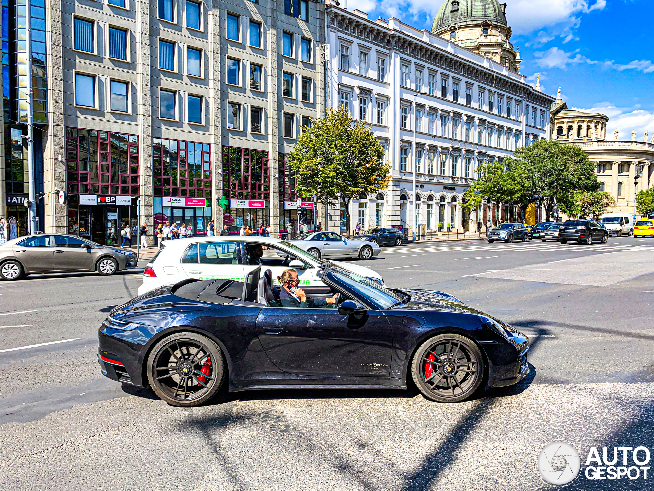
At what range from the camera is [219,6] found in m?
33.6

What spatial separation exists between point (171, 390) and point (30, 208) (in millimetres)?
22519

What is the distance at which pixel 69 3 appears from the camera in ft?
89.5

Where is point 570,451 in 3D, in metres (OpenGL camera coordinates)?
(1.76, -1.49, -3.43)

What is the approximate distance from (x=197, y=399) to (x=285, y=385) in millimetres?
799

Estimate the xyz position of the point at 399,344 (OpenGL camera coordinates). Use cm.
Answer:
(65, -88, -423)

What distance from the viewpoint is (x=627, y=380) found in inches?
193

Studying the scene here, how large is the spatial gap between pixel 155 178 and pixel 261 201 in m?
8.12

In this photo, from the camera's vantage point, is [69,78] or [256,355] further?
[69,78]

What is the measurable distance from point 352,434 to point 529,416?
1.57 meters

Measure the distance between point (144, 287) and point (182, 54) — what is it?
28495 mm

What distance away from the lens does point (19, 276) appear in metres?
14.3

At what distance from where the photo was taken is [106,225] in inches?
1134

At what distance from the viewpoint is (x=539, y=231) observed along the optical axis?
144 feet

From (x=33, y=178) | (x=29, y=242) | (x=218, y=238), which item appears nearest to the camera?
(x=218, y=238)

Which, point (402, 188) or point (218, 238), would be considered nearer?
point (218, 238)

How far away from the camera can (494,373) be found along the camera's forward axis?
14.1 ft

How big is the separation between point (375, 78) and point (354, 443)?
44142 mm

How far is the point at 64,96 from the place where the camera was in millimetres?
27156

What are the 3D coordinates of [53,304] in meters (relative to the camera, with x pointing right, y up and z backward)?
(-5.62, -1.21, -9.76)

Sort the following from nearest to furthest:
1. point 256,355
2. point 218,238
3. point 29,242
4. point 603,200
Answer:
point 256,355 → point 218,238 → point 29,242 → point 603,200

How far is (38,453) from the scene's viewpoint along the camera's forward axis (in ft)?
11.3

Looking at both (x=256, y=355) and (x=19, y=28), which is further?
(x=19, y=28)
